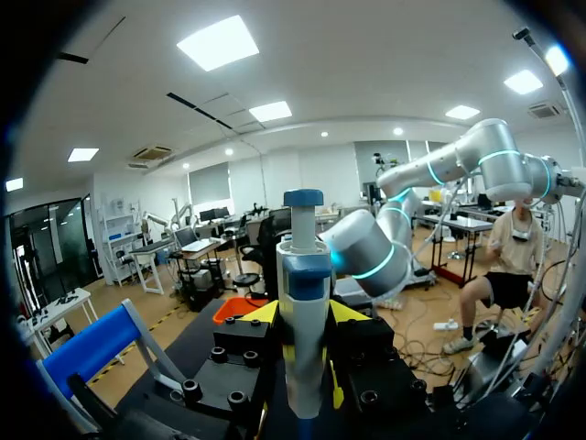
(1) How far into the scene is pixel (349, 128), counting from the camera?
Solution: Around 3.78 m
(2) Can you tell how far pixel (235, 199) is from the camera?
Solution: Around 5.43 m
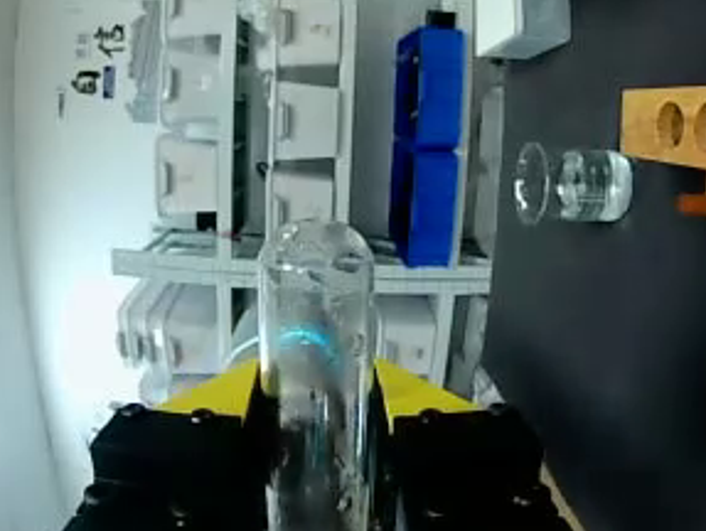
(3) How far into the scene is pixel (87, 215), counting from the camera?
Solution: Around 2.34 m
(4) Can you tell how far pixel (380, 23) is from the camera?
Solution: Around 2.14 m
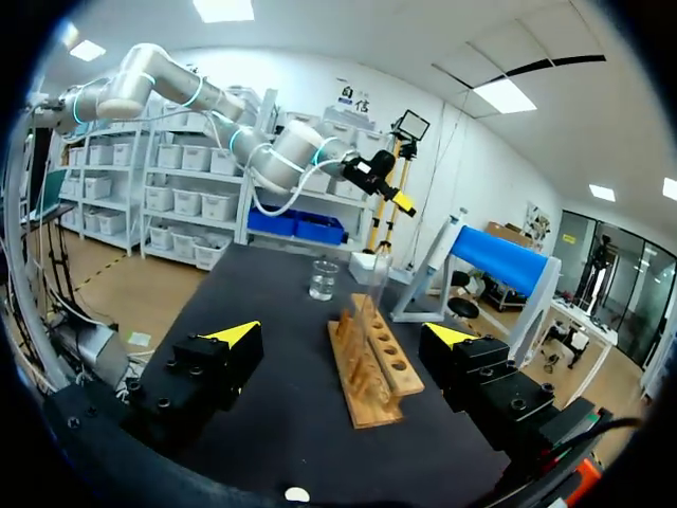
(5) How far into the scene is pixel (260, 424), counting from the camera?
Solution: Around 0.19 m
(6) Can you tell how far pixel (439, 210) is from the camera?
Solution: Around 2.76 m
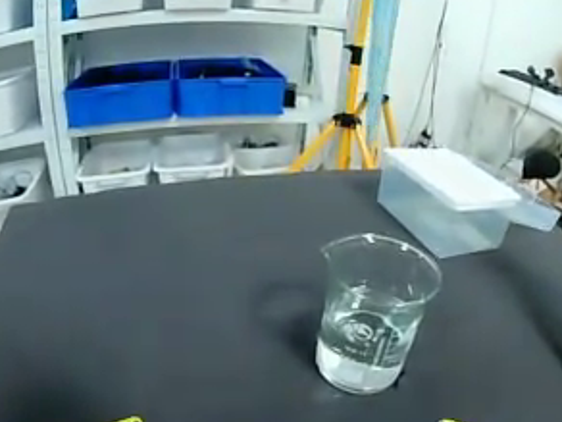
(7) How far into the scene is pixel (355, 143), counting from the camera?
Solution: Around 1.92 m
(8) Can you tell how far pixel (518, 135) is from the camera?
Solution: Around 2.61 m
